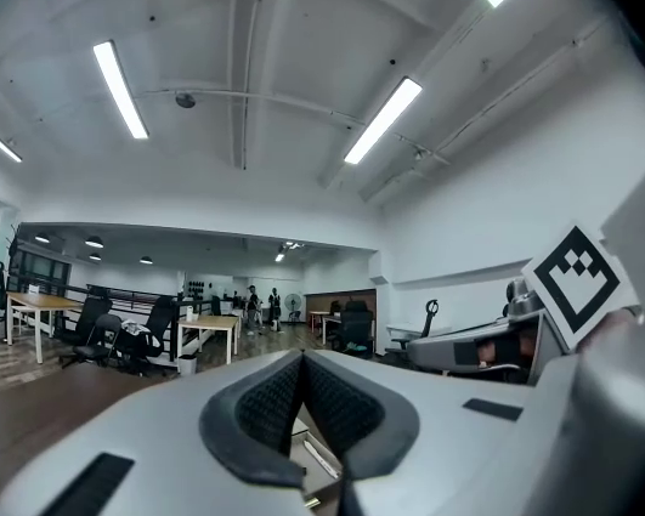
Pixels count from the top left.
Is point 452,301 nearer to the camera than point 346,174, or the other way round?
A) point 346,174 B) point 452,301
B
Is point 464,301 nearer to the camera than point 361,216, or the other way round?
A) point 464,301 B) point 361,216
A
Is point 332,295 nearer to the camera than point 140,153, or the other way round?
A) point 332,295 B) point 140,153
B
